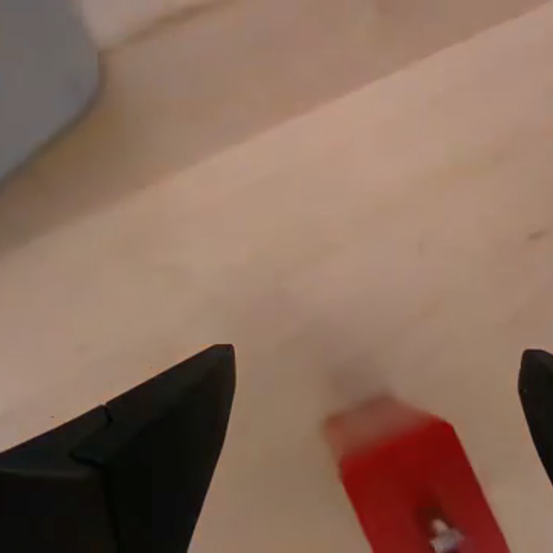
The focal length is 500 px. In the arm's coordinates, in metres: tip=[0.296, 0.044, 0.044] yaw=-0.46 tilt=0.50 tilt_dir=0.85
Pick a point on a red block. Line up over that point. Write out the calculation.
Red block: at (420, 480)
Going straight down, the gripper lands at: (337, 362)
Error right in the picture ≈ 0.011 m
Error up in the picture ≈ -0.025 m
Picture right, in the arm's axes = (cos(yaw), sin(yaw)) = (cos(-0.46), sin(-0.46)) = (0.896, -0.444)
Picture up, in the arm's axes = (-sin(yaw), cos(yaw)) = (0.444, 0.896)
Move = error right · picture right + error up · picture up = 0.011 · (0.896, -0.444) + (-0.025) · (0.444, 0.896) = (-0.001, -0.027) m
Target = tip + move = (0.296, 0.044) + (-0.001, -0.027) = (0.295, 0.017) m
Length of the move = √((-0.001)² + (-0.027)²) = 0.027 m
Lined up to begin with (within 0.02 m)? 0.027 ≥ 0.02, so no
